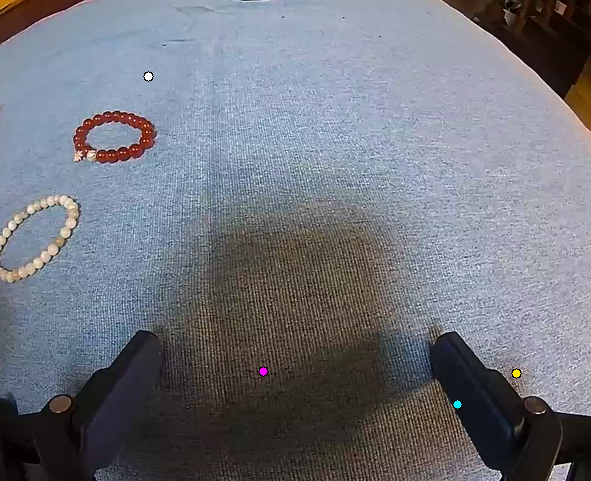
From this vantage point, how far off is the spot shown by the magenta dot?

10.8 cm

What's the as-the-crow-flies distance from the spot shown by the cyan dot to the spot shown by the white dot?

28.0 cm

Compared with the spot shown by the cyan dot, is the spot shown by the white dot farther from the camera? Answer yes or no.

yes

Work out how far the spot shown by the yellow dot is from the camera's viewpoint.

10.3 cm

